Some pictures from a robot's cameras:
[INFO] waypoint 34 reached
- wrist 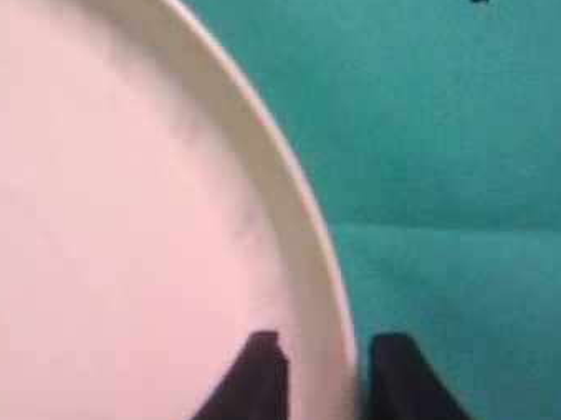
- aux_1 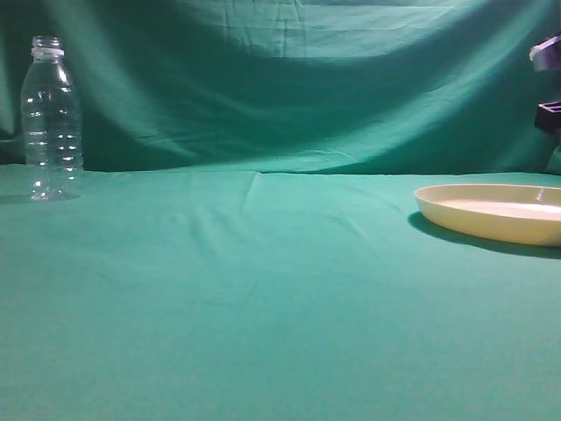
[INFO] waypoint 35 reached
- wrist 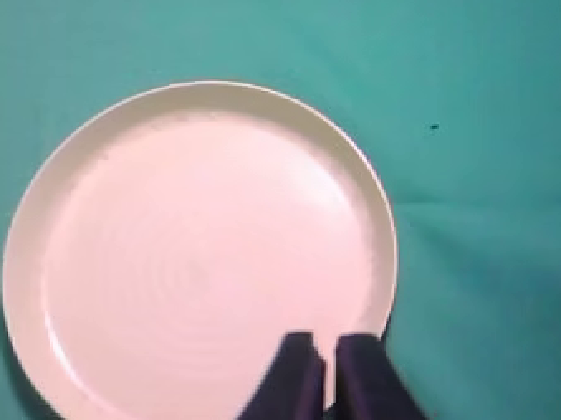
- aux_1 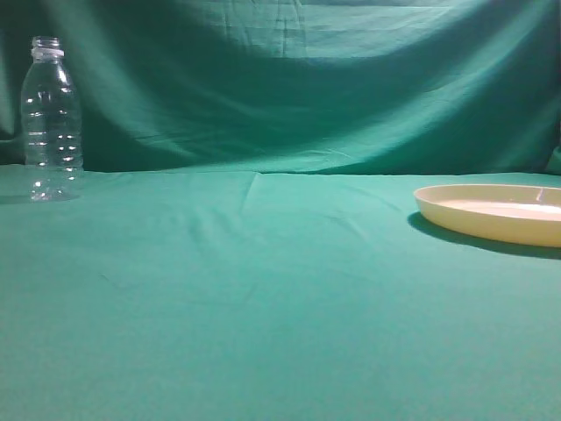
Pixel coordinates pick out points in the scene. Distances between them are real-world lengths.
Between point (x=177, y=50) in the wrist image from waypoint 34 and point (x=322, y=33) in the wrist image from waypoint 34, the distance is 0.031 metres.
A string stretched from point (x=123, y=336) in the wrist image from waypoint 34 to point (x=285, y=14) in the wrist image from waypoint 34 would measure 0.071 metres.
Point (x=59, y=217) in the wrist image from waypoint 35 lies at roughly 0.423 metres from the camera.
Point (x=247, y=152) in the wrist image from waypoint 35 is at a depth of 0.436 metres.
